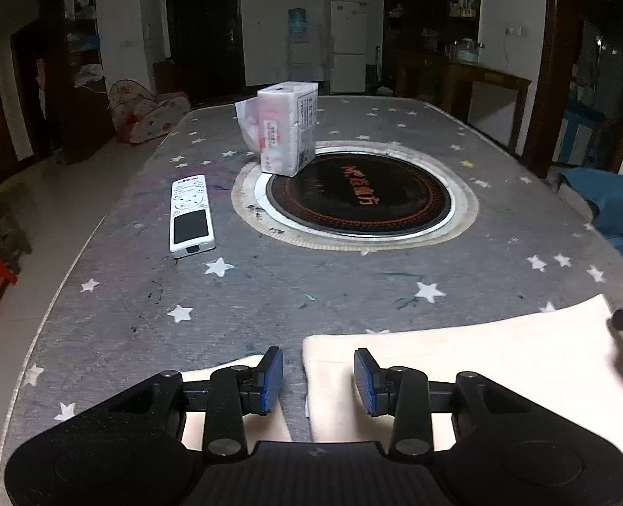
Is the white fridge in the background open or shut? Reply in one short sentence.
The white fridge is shut.
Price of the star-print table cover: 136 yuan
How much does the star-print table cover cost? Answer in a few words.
136 yuan
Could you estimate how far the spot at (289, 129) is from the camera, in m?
0.382 metres
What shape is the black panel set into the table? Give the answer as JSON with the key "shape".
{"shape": "round"}
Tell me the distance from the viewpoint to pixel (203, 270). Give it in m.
0.273 metres
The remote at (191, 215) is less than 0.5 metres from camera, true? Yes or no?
Yes
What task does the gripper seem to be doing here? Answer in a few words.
Handling a cream-coloured cloth
